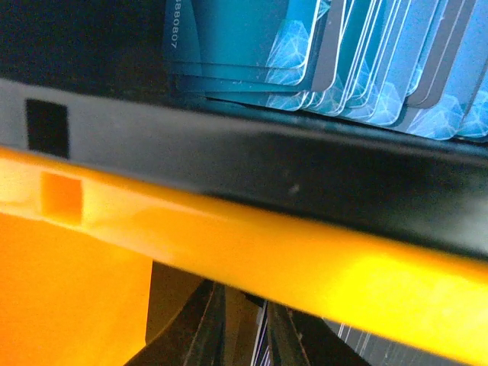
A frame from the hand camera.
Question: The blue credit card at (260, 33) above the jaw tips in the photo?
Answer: Yes.

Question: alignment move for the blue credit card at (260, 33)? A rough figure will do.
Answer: The gripper is lined up with the blue credit card at (260, 33) once it moves 0.00 m right and 0.07 m up.

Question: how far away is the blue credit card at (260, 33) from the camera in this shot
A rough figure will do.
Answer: The camera's distance to the blue credit card at (260, 33) comes out to 0.08 m.

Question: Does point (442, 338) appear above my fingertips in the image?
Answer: No.

